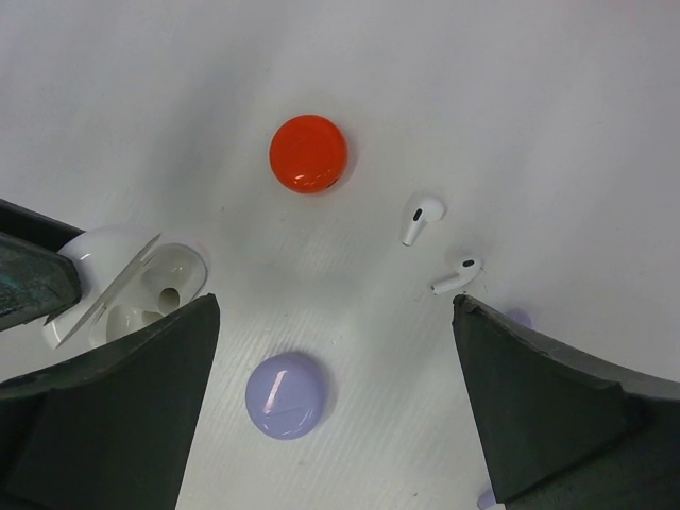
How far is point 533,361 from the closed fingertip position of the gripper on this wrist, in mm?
75

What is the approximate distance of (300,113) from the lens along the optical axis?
0.900 ft

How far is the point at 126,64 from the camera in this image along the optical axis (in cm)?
30.3

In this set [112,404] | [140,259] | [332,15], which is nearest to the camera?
[112,404]

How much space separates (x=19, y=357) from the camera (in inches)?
11.60

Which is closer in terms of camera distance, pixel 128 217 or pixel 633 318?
pixel 633 318

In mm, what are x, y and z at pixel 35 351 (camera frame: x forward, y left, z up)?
(293, 217, -68)

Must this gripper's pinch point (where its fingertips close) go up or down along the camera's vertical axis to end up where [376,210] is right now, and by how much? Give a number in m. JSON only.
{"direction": "up", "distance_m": 0.045}

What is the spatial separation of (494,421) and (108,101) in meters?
0.326

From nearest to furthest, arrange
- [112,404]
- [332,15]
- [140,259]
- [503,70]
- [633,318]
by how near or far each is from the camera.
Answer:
[112,404] < [140,259] < [633,318] < [503,70] < [332,15]

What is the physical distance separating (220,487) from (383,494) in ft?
0.337

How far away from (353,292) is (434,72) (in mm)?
148

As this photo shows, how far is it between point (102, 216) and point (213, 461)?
0.185 m

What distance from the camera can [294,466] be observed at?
253 mm

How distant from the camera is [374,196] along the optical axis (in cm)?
26.0

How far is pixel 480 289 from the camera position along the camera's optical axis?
24.4 centimetres

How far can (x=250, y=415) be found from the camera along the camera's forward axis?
245 mm

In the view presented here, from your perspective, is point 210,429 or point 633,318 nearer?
point 633,318

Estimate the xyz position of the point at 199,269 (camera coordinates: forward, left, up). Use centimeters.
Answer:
(13.2, 4.5, -0.4)

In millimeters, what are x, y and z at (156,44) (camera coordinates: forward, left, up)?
(299, 134, 155)

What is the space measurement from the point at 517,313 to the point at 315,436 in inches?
5.57

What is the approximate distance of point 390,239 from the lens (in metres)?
0.256

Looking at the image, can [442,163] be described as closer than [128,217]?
Yes

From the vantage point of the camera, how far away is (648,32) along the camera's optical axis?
0.789 ft

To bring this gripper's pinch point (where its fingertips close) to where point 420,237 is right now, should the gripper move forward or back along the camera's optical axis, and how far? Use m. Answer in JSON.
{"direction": "forward", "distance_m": 0.103}

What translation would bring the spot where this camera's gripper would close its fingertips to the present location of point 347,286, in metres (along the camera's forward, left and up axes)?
(0.108, -0.007, -0.002)

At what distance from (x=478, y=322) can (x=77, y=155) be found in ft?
1.018
